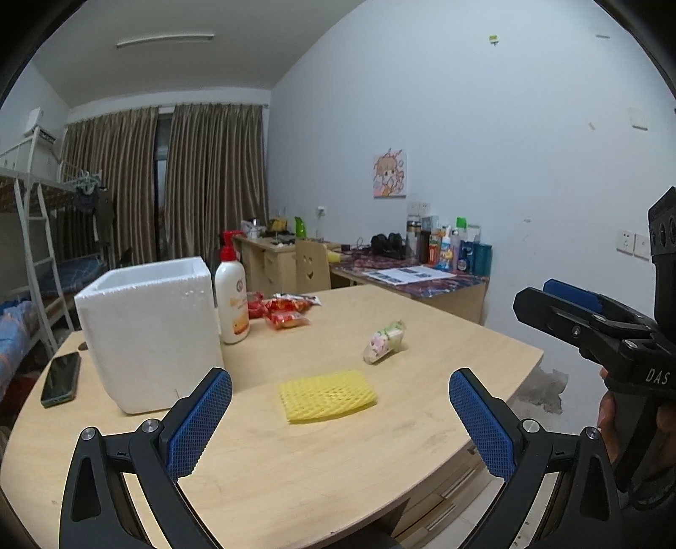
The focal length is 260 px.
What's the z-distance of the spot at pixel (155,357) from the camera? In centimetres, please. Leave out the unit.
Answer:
23.5
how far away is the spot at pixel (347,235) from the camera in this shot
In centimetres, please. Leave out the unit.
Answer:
199.4
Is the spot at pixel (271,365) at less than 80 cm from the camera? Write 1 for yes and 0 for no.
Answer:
1
